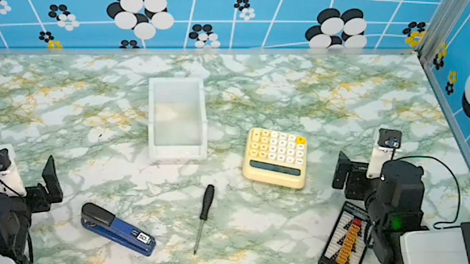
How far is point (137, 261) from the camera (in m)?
0.893
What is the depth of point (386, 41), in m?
1.234
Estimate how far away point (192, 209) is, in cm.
95.6
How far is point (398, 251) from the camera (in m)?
0.698
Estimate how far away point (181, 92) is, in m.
1.056
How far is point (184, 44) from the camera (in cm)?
126.3
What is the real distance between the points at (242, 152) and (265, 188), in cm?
9.3
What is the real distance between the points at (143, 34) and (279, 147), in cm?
44.9
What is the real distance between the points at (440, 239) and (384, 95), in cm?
57.5
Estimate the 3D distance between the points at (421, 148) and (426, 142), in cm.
2.2
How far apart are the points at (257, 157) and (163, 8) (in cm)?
43.3
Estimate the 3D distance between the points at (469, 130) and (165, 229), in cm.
73.4
